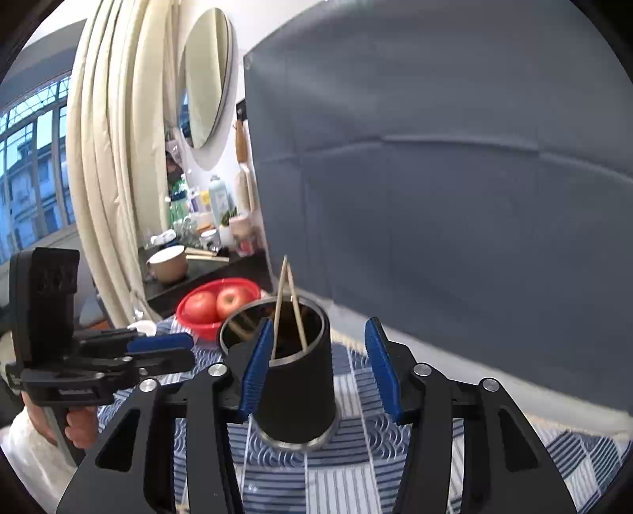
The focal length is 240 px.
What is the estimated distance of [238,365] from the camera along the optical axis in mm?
85

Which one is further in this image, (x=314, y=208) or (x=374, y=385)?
(x=314, y=208)

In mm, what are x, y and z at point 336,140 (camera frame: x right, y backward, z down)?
(32, -354, -196)

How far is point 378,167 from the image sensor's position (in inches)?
12.53

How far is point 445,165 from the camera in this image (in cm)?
24.6

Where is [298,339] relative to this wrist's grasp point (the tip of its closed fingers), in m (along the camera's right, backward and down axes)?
(-0.020, -0.130, 0.047)

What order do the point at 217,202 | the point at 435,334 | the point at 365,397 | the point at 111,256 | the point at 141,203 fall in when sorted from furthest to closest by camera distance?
the point at 141,203
the point at 111,256
the point at 217,202
the point at 435,334
the point at 365,397

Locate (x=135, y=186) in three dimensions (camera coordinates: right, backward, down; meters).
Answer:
(-0.806, -0.826, -0.341)

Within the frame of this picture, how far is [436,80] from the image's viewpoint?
20.3 cm

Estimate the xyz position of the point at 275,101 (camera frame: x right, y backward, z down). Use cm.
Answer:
(-8.3, -42.2, -33.6)

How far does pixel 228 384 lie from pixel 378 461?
247 mm

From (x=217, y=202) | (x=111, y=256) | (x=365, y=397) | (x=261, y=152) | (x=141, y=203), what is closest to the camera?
(x=365, y=397)

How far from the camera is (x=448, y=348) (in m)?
0.33

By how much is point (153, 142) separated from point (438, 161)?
1164 millimetres

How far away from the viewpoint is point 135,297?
69.6 cm

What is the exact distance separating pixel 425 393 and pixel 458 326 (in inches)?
11.80

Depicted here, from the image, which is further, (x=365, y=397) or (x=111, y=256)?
(x=111, y=256)

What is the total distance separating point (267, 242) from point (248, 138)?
0.28m

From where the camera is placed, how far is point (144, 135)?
78.5 centimetres

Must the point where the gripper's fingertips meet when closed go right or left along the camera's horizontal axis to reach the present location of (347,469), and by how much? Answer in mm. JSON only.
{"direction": "right", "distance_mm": 35}

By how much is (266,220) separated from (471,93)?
1.734ft

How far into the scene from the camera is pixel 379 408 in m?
0.27

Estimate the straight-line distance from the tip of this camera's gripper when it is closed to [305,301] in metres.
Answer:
0.13

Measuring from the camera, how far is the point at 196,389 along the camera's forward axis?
0.07m

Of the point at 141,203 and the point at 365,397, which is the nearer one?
the point at 365,397

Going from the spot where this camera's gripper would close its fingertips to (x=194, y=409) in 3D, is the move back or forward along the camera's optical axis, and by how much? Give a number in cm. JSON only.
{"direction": "back", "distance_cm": 7.1}

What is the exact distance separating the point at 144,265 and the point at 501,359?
989mm
